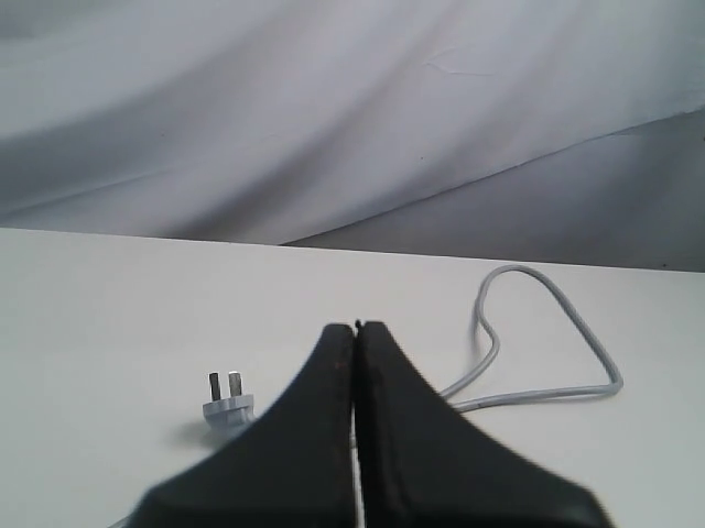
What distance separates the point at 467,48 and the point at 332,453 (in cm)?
89.9

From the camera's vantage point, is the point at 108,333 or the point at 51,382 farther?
the point at 108,333

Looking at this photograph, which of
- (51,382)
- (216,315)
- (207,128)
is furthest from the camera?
(207,128)

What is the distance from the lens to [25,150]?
33.74 inches

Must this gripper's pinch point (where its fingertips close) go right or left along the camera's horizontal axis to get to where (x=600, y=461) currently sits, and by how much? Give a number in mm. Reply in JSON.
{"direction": "right", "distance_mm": 185}

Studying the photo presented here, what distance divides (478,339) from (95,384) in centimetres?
35.1

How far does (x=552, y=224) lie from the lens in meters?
1.023

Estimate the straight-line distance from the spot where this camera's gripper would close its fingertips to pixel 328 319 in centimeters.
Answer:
44.2

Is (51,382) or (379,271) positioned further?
(379,271)

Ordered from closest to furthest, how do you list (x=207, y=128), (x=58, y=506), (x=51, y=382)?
(x=58, y=506)
(x=51, y=382)
(x=207, y=128)

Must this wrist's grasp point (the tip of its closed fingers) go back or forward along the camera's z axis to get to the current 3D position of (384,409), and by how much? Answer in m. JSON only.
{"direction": "back", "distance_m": 0.040}

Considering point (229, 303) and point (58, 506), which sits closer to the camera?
point (58, 506)

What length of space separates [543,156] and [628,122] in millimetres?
153

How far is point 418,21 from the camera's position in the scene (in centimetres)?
85.6

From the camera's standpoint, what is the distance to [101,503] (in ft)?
1.117

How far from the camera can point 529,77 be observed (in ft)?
2.974

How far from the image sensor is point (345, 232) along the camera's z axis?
0.980 metres

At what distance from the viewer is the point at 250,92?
862 millimetres

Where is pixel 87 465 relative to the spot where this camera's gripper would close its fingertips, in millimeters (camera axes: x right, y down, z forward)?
(-177, 119, 246)

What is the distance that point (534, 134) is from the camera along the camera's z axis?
0.946 meters

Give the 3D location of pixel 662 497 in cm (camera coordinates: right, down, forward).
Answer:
(21.6, 17.9, 37.8)

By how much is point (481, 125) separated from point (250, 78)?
39.3cm

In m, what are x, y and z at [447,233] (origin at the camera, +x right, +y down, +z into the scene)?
(0.182, -0.011, 1.008)

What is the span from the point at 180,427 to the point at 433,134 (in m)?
0.667

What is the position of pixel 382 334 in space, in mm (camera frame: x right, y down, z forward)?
(6, 19, 106)

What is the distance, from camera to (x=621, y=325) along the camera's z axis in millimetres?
603
